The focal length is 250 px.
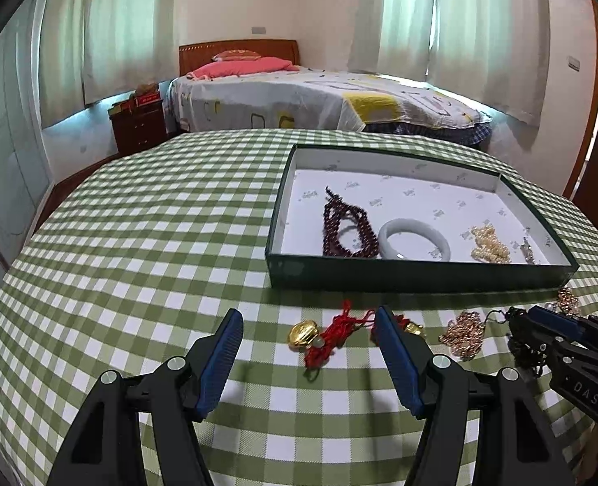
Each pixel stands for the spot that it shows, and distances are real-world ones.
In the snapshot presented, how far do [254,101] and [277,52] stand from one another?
81.17 inches

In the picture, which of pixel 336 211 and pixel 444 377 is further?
pixel 336 211

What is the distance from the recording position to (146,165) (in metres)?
0.371

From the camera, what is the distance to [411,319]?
0.156 m

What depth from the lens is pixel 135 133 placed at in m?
1.553

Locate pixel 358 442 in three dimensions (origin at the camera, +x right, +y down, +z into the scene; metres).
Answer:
(0.030, 0.103, 0.097)

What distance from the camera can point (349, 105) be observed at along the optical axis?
1.779 feet

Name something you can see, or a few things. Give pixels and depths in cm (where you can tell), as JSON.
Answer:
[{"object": "rose-gold brooch", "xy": [464, 336], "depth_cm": 13.7}, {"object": "dark wooden nightstand", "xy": [137, 124], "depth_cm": 152.6}, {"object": "bed", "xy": [318, 97], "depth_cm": 59.4}, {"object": "dark green tray", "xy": [413, 271], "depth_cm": 15.4}, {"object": "dark red bead string", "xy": [347, 229]}, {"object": "pearl strand", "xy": [489, 245]}]

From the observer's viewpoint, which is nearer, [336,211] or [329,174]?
[336,211]

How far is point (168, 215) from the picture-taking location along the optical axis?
9.79 inches

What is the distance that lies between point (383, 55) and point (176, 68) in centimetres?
174.8

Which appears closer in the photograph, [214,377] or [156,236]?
[214,377]

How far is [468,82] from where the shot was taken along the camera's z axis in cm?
113.1

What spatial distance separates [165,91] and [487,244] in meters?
2.446

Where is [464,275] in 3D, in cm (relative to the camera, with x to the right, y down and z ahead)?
(12.1, 2.4, 15.5)

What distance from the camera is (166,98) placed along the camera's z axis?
172.4 centimetres

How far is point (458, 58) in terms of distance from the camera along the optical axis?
1.093 metres

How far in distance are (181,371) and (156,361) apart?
8.7 centimetres
